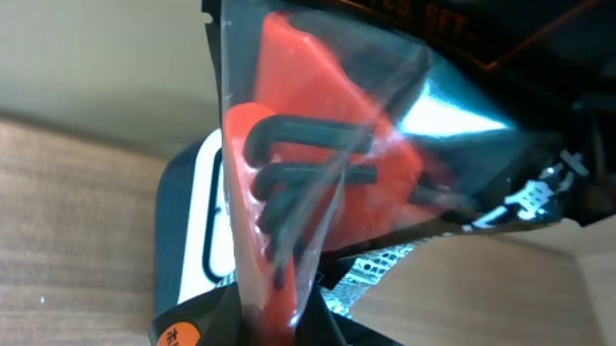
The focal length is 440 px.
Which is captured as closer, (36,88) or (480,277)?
(36,88)

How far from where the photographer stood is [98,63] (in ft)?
0.76

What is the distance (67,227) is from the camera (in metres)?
0.26

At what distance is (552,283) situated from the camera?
0.71m

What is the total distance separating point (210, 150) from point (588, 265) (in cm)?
82.9

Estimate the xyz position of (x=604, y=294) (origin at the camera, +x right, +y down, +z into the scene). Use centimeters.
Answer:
(51.8, 21.2, 80.7)

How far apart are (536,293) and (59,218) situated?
2.118ft

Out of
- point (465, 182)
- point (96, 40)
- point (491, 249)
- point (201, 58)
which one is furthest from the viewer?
point (491, 249)

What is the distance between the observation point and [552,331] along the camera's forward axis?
652 mm

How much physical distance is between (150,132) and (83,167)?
0.05 metres

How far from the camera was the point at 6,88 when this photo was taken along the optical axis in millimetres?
245

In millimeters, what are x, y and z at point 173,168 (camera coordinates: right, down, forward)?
(-87, -3, 274)

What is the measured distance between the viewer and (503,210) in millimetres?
106

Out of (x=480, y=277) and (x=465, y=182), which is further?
(x=480, y=277)

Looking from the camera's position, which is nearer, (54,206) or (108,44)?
(108,44)

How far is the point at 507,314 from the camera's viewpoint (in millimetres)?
583

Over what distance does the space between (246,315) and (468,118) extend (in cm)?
6.4

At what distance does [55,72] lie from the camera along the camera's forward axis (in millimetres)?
235

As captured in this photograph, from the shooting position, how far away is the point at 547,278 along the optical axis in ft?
2.30

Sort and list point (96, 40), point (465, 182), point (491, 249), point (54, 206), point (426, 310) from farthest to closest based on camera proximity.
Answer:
point (491, 249)
point (426, 310)
point (54, 206)
point (96, 40)
point (465, 182)

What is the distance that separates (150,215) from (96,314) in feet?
0.24

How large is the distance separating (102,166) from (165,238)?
0.07 meters

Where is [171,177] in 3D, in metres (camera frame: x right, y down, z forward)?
(-0.088, 0.002, 0.275)
